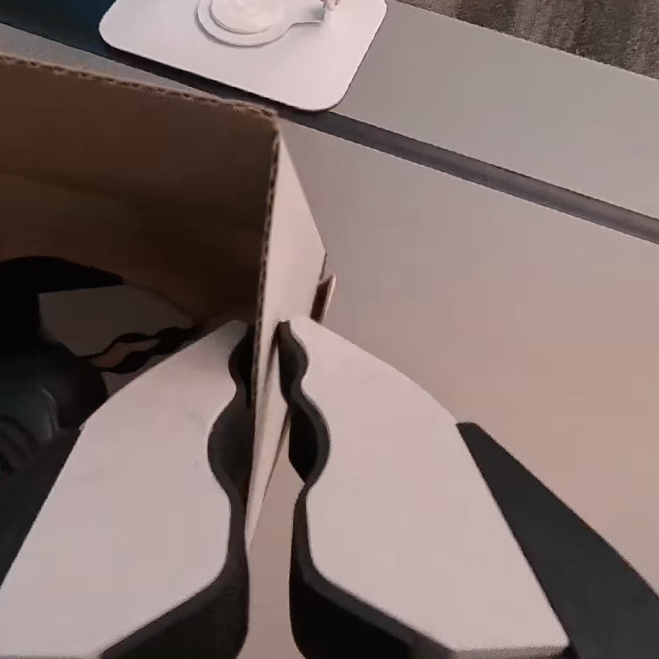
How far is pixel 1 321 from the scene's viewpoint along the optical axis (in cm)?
20.1

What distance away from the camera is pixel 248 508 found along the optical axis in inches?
5.33

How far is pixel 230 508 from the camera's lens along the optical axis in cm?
7.9

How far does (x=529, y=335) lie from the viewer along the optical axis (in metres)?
0.439

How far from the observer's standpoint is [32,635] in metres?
0.061

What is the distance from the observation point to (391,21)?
58.0 cm

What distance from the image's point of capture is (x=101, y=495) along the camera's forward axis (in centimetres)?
8.0

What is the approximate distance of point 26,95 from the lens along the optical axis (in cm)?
15.7

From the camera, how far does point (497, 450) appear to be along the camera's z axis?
0.302 feet
